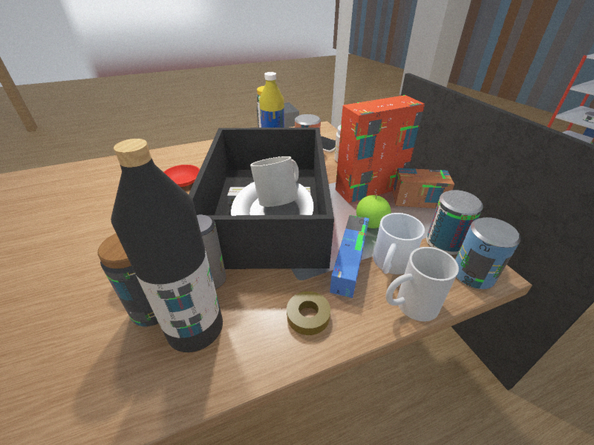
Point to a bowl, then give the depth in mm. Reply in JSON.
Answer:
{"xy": [183, 174], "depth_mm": 863}

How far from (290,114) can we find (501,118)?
157.3 cm

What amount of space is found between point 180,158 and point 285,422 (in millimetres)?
890

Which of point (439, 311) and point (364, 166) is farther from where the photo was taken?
point (364, 166)

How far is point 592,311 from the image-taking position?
134.3 centimetres

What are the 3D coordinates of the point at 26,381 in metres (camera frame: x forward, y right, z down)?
(0.441, -0.374, 0.220)

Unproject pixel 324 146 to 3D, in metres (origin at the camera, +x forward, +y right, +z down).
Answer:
(0.989, 0.084, -0.236)

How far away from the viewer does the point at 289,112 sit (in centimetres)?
224.1

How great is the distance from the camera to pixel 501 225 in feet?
1.738

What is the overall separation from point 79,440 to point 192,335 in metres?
0.169

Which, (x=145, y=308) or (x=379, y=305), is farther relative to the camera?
(x=379, y=305)

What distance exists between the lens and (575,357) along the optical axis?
46.79 inches

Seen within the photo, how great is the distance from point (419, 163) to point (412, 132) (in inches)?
21.93

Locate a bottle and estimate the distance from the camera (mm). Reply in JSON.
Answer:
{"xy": [165, 249], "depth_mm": 347}

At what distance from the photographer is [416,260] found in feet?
1.702

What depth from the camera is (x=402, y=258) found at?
566 mm

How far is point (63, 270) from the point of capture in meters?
0.601

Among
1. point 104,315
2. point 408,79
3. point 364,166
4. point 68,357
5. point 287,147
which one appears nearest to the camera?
point 68,357

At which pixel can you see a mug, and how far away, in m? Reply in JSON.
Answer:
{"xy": [422, 288], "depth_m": 0.472}

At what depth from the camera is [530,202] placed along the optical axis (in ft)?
2.840
